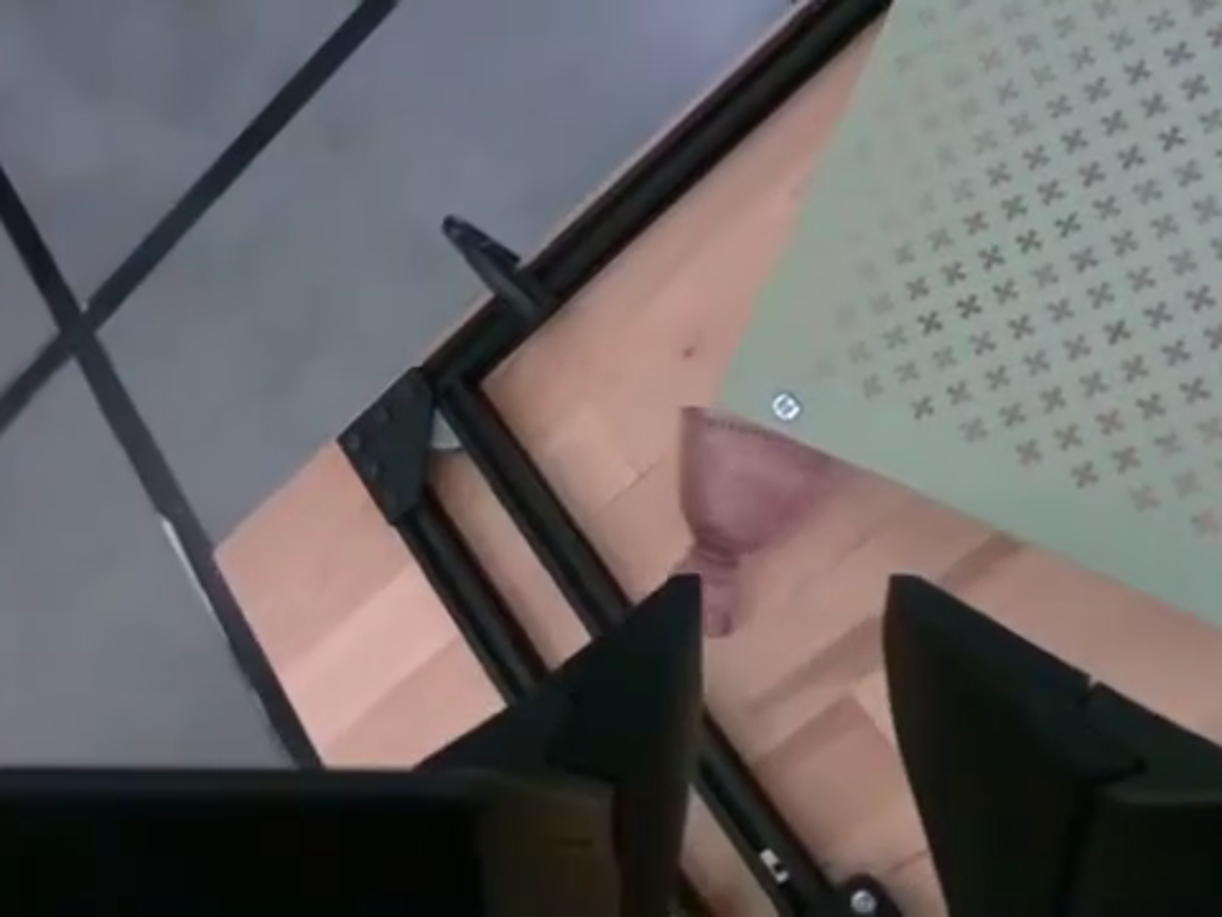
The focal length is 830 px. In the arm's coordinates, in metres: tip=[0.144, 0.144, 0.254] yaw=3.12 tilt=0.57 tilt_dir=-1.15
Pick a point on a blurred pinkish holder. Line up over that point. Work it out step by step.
Blurred pinkish holder: pixel (734, 505)
Spot straight below the gripper: (879, 606)
Offset right in the picture ~ -0.078 m
Offset up in the picture ~ 0.047 m
Picture right, in the arm's axes = (cos(yaw), sin(yaw)) = (cos(3.12), sin(3.12)) = (-1.000, 0.022)
Picture up, in the arm's axes = (-sin(yaw), cos(yaw)) = (-0.022, -1.000)
Move = offset right * picture right + offset up * picture up = -0.078 * (-1.000, 0.022) + 0.047 * (-0.022, -1.000) = (0.077, -0.049) m
New position = tip + move = (0.144, 0.144) + (0.077, -0.049) = (0.221, 0.095) m
Distance to move = sqrt(0.077**2 + (-0.049)**2) = 0.091 m
Lined up before moving (within 0.02 m)? 0.091 >= 0.02, so no
